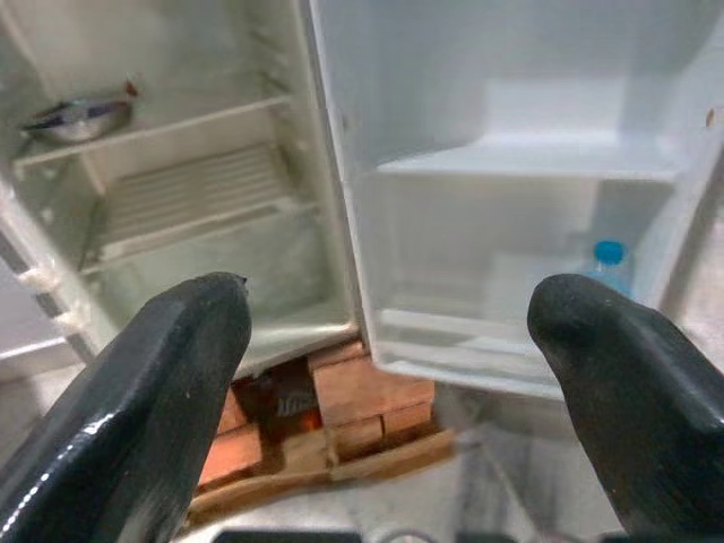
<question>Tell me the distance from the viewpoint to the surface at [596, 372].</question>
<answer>~0.081 meters</answer>
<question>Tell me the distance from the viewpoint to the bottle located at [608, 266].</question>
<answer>~0.527 meters</answer>
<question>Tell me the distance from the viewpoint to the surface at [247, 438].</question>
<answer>~0.905 meters</answer>
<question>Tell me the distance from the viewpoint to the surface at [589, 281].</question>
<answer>~0.091 meters</answer>
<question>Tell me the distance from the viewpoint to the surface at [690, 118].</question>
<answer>~0.419 meters</answer>
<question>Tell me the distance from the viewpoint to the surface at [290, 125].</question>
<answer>~0.772 meters</answer>
